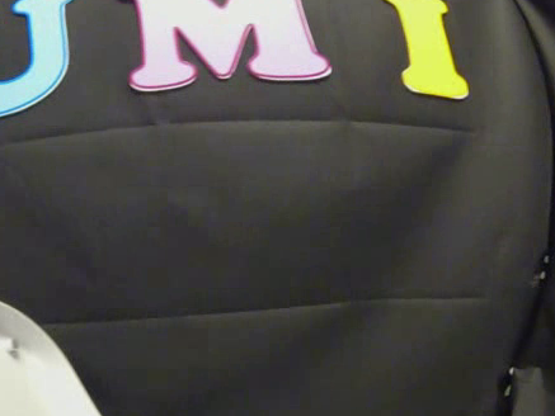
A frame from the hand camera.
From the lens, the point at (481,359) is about 0.874 meters away.
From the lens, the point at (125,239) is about 0.690 meters away.
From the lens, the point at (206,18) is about 0.677 meters away.
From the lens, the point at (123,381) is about 0.704 meters away.
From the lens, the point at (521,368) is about 0.911 meters away.
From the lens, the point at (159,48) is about 0.668 meters away.
